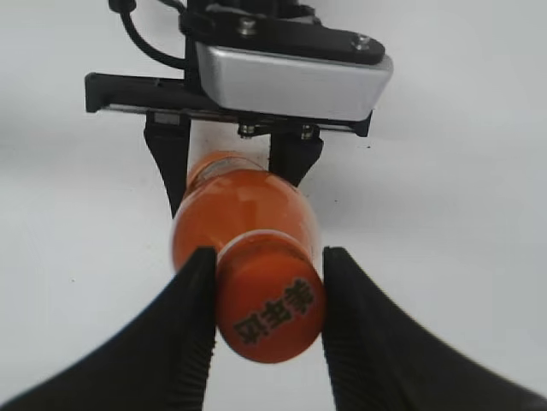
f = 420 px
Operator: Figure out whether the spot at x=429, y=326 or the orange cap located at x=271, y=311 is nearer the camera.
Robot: That's the orange cap located at x=271, y=311.
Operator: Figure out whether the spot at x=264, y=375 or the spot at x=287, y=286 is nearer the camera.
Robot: That's the spot at x=287, y=286.
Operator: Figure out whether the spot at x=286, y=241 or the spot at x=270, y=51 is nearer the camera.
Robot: That's the spot at x=286, y=241.
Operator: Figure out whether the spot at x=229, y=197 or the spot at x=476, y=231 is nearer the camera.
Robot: That's the spot at x=229, y=197.
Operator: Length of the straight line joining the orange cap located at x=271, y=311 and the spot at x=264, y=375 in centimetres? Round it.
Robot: Best guess: 29 centimetres.
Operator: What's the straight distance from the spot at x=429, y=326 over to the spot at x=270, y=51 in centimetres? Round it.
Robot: I get 33 centimetres.
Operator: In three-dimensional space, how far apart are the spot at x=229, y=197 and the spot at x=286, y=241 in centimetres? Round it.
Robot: Looks like 4 centimetres.
